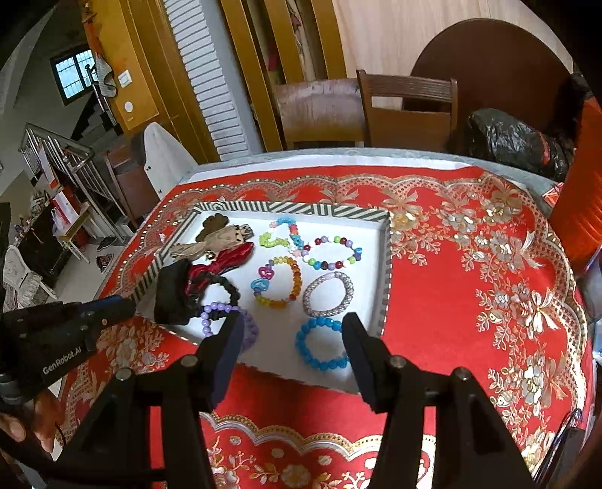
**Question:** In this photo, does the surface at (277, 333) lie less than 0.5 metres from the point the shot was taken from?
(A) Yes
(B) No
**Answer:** A

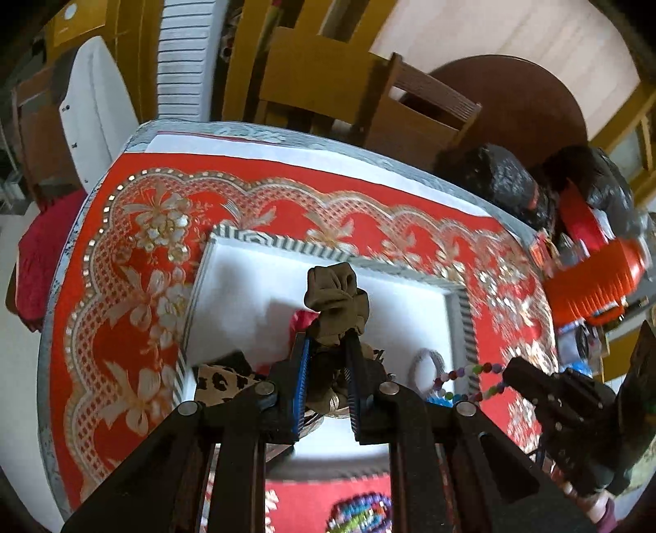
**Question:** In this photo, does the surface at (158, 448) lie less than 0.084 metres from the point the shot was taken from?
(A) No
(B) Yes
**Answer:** B

